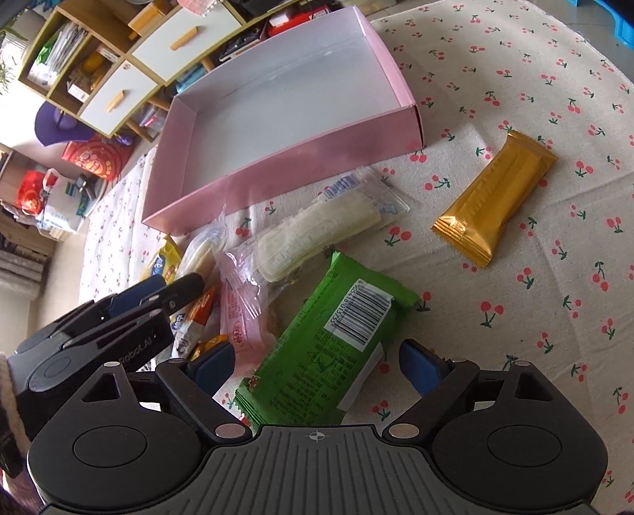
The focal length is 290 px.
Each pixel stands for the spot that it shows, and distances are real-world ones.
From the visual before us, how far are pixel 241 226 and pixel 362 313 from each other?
0.15 m

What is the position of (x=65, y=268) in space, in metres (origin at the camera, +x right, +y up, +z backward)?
(-1.631, 0.028, -1.395)

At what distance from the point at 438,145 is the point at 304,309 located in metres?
0.15

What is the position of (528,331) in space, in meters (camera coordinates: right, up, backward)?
(0.117, -0.033, -0.132)

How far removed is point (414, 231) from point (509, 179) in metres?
0.07

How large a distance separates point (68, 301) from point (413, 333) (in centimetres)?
187.7

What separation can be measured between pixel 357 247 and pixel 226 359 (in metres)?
0.11

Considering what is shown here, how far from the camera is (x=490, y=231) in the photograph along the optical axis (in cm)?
14.7

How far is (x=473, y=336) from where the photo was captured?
0.481ft

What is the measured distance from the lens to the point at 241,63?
0.27 m

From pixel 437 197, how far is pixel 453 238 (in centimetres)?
3.2

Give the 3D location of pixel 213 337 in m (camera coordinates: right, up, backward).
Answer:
(-0.072, -0.044, -0.191)

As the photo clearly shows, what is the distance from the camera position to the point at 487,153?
16.7cm

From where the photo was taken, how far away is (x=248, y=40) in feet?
2.45

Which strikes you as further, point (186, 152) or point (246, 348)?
point (186, 152)

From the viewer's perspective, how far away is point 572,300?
0.12 m

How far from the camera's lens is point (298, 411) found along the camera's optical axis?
0.12 m

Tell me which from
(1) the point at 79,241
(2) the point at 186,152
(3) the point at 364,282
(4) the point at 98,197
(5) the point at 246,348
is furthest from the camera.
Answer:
(1) the point at 79,241

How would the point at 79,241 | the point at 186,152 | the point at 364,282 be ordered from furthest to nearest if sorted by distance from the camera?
the point at 79,241 → the point at 186,152 → the point at 364,282

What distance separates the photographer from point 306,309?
14.2 centimetres

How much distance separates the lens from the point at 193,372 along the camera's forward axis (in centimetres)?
9.6

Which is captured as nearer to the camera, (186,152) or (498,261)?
(498,261)

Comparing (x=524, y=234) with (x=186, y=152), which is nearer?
(x=524, y=234)
